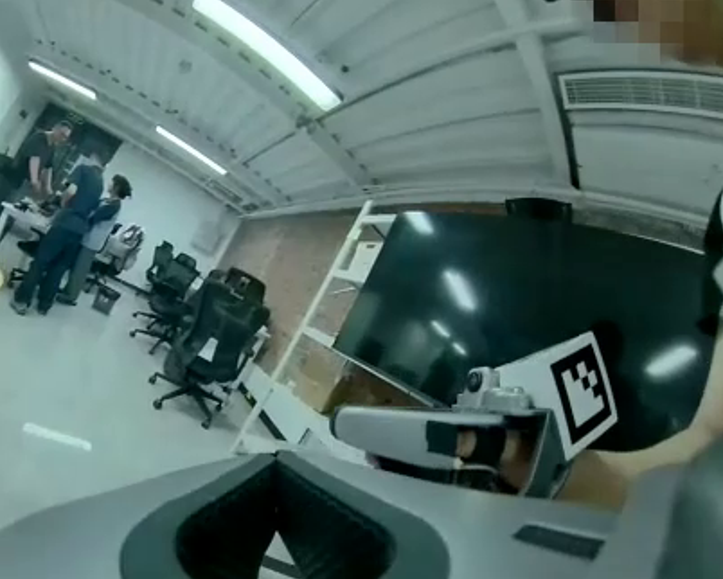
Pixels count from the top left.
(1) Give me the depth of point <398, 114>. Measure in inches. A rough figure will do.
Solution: It's about 89 in away.
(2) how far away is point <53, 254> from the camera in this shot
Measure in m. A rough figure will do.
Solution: It's about 1.22 m away.
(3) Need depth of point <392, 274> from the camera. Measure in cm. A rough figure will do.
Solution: 129 cm from the camera.
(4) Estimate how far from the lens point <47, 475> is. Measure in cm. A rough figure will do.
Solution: Estimated at 38 cm.
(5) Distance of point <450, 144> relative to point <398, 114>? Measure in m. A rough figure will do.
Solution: Estimated: 0.51 m.
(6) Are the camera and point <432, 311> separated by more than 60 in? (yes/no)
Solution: no
